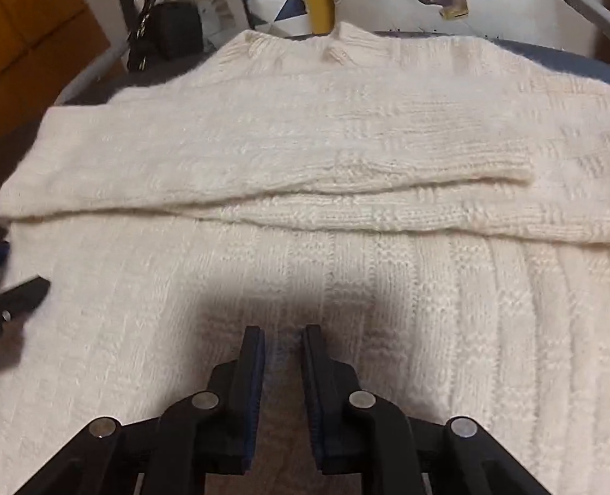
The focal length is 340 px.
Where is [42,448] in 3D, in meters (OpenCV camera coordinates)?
(-0.134, 0.106, 0.109)

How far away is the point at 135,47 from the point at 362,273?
2.895ft

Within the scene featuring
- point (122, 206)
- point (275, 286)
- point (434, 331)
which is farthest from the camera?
point (122, 206)

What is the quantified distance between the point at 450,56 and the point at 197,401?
24.9 cm

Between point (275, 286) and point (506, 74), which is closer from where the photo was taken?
point (275, 286)

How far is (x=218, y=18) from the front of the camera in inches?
24.65

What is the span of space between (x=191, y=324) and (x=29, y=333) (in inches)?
4.76

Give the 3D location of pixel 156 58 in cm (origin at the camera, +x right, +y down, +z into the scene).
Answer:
(-33.7, -44.1, 63.4)

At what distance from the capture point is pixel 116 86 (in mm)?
387

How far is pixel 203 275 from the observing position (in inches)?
5.80

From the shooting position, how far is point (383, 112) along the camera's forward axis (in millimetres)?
159

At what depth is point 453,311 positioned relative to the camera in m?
0.115

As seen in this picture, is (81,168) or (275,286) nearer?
(275,286)

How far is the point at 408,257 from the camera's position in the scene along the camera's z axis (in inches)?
5.15

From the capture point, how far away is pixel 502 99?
154 millimetres

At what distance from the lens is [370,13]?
53.8 centimetres

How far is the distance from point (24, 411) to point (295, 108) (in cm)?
23.6

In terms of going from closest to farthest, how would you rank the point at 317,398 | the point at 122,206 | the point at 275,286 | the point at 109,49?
the point at 317,398
the point at 275,286
the point at 122,206
the point at 109,49

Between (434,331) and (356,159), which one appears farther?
(356,159)

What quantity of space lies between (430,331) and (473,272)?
31mm

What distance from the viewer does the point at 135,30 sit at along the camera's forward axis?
652mm

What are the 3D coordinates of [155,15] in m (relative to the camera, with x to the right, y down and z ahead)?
(-0.333, -0.534, 0.575)

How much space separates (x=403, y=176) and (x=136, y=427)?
13.1 cm
